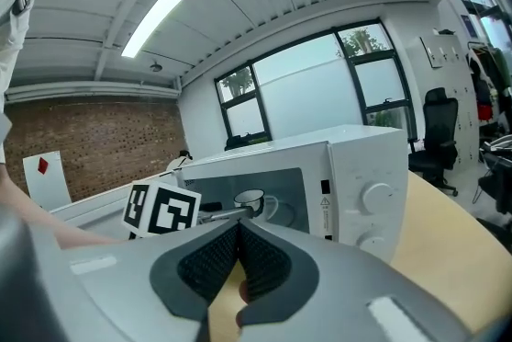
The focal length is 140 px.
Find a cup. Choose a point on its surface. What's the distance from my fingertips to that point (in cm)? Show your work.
Where the fingertips would meet: at (232, 219), depth ≈ 10.7 cm
Cup: at (265, 205), depth ≈ 31.9 cm
Forward = object depth - fingertip depth = 31.9 - 10.7 = 21.2 cm
Right of the fingertips ≈ 6.6 cm
Down from the fingertips ≈ 6.9 cm
Straight-line distance = √(forward² + right² + down²) = √(21.2² + 6.6² + 6.9²) = 23.3 cm
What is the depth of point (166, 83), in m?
2.90
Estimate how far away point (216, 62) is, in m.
2.41
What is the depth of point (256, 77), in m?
2.47
